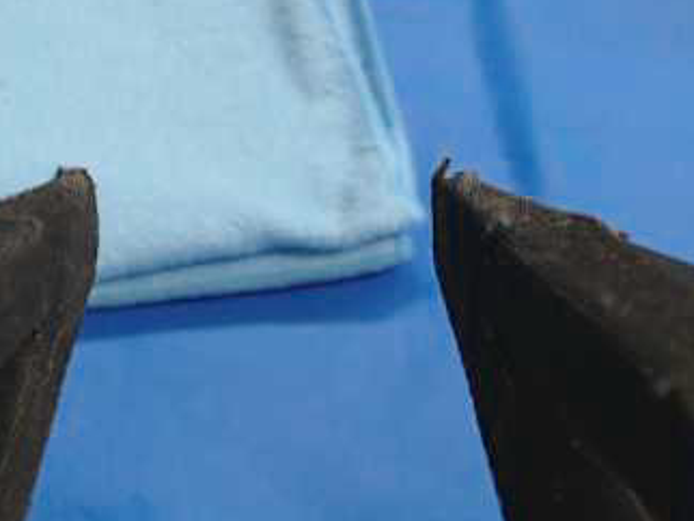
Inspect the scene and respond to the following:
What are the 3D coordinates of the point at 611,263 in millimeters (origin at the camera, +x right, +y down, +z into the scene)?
(22, 0, 118)

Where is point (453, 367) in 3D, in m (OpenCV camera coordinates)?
(0.030, 0.030, 0.396)

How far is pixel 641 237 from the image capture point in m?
0.428

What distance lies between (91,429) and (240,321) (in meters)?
0.055

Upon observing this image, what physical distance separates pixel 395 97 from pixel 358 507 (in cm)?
15.1

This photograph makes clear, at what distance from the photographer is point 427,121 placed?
0.457 meters

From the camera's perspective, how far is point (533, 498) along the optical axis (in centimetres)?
13.6

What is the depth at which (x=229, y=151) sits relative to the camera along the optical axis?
42.6cm

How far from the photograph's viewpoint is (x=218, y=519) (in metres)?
0.362

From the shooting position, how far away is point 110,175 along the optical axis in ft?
1.366

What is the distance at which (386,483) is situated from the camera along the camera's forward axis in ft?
1.217

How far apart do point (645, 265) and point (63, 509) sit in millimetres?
273

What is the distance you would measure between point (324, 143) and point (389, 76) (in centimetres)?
5.3

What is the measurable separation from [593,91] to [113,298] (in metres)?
0.181

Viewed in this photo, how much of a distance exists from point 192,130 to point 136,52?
0.138ft

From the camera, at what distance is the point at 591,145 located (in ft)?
1.487

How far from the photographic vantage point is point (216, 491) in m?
0.367

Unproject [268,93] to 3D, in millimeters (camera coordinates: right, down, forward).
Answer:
(-25, -54, 443)
